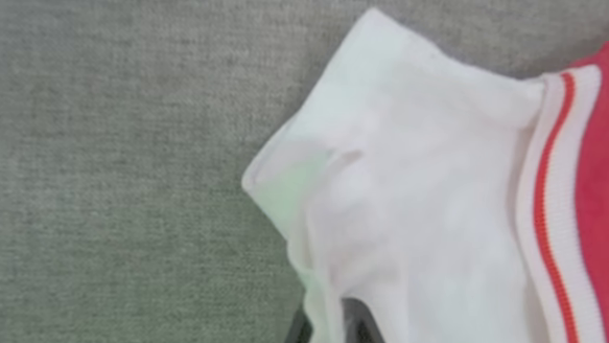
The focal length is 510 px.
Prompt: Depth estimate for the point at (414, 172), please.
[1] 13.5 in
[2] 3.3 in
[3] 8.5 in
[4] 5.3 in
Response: [4] 5.3 in

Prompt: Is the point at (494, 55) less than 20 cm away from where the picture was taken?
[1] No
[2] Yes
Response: [2] Yes

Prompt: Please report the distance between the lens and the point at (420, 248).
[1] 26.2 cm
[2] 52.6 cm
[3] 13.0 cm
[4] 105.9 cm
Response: [3] 13.0 cm

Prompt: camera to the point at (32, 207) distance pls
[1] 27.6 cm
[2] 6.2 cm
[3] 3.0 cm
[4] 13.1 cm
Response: [4] 13.1 cm

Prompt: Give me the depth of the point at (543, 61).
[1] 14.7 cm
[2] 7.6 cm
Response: [1] 14.7 cm

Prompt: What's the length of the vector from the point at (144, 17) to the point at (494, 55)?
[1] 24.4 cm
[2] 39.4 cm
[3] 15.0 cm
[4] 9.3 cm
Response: [4] 9.3 cm

